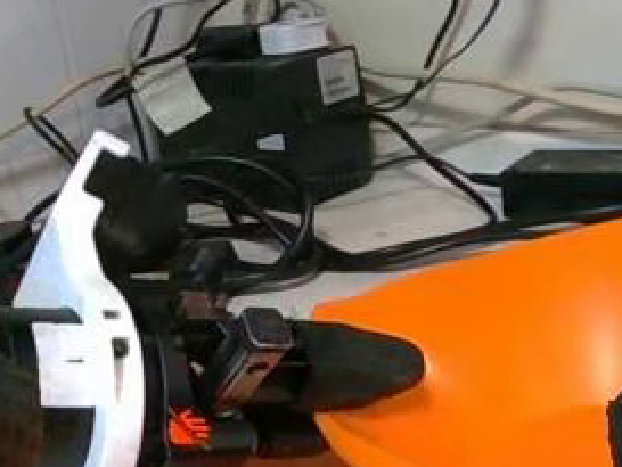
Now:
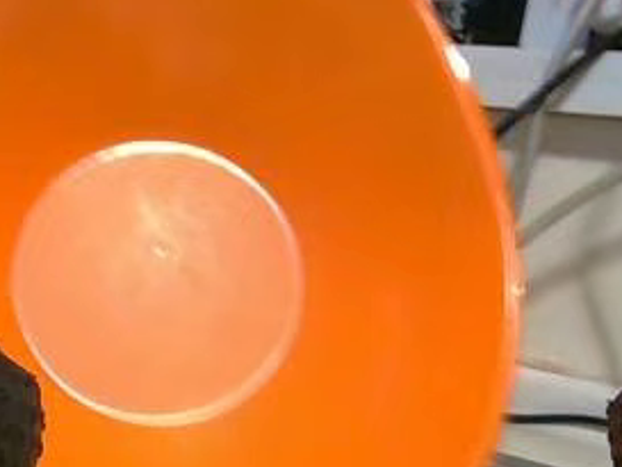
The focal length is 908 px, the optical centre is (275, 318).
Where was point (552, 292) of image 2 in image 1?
out of view
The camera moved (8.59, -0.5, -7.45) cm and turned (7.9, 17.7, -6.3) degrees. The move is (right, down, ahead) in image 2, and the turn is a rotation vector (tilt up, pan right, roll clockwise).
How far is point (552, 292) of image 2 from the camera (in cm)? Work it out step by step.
Match in image 1: out of view, so can't triangulate
Depth by eye ≈ 56.0 cm
